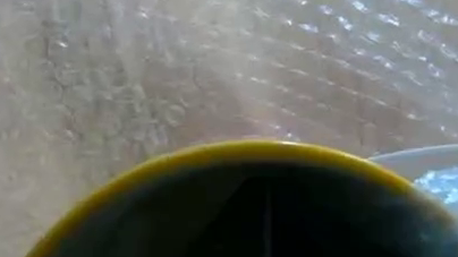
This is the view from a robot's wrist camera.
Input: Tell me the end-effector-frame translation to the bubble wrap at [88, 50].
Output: Left: 63 millimeters; up: 39 millimeters; forward: 32 millimeters
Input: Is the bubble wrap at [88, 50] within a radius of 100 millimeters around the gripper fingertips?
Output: Yes
